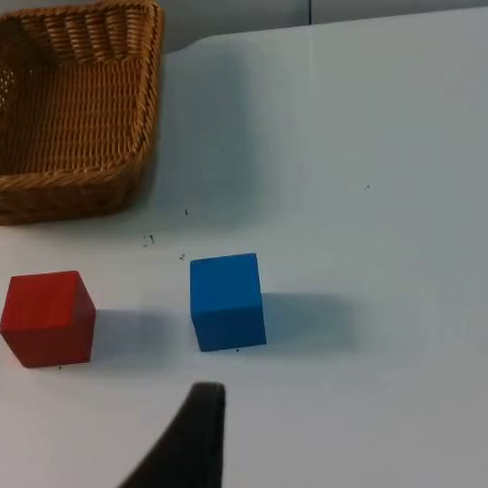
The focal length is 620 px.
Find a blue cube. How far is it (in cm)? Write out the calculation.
Pixel: (227, 301)
Opposite edges: (221, 256), (231, 349)
Size in the image = sqrt((231 - 221)^2 + (349 - 256)^2) = 94 px
Actual size ≈ 7.0 cm
Depth = focal length * actual size / size in the image = 620 * 7.0 / 94 = 46.2 cm
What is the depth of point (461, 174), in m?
0.57
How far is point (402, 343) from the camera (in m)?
0.46
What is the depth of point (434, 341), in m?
0.46
